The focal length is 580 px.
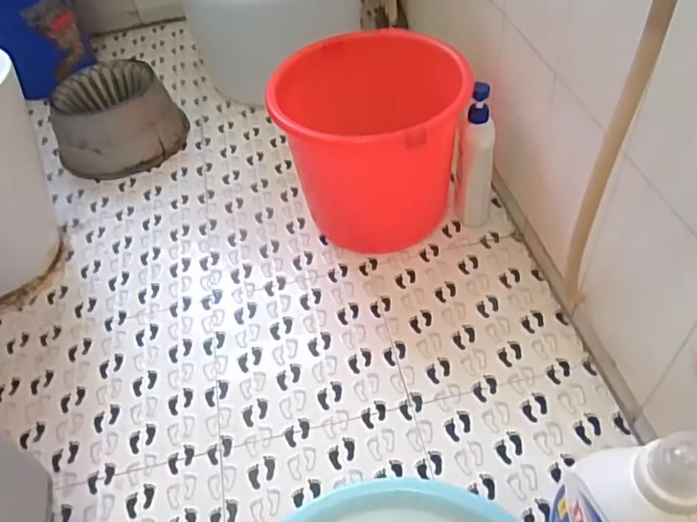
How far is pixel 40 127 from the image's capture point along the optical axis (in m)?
1.509

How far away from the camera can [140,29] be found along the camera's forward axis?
5.787 ft

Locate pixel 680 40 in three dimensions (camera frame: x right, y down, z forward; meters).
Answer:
(0.321, -0.214, 0.564)

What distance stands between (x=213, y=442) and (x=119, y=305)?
0.357 meters

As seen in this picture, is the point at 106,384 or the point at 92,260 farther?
the point at 92,260

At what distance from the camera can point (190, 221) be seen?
1223mm

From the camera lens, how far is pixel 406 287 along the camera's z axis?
1.041 metres

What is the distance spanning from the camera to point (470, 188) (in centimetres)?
106.1

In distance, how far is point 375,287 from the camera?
41.36 inches

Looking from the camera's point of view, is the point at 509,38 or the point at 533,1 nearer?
the point at 533,1

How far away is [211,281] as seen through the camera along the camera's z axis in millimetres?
1103

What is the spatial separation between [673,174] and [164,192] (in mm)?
1011

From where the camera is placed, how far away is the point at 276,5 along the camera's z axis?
4.808ft

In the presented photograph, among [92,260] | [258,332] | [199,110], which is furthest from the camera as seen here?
[199,110]

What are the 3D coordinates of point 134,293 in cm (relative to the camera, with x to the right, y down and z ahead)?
(-40.8, 6.3, 111.0)

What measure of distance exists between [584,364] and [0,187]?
40.76 inches

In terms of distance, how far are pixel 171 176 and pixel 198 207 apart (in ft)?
0.437

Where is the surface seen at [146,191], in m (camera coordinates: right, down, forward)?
(-0.450, -0.154, 1.293)

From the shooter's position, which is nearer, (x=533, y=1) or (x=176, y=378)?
(x=533, y=1)

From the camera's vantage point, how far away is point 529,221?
1053 mm

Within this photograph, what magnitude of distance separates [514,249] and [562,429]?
1.147 feet

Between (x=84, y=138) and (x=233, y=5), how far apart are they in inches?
19.66

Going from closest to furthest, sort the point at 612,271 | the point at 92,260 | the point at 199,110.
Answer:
the point at 612,271
the point at 92,260
the point at 199,110
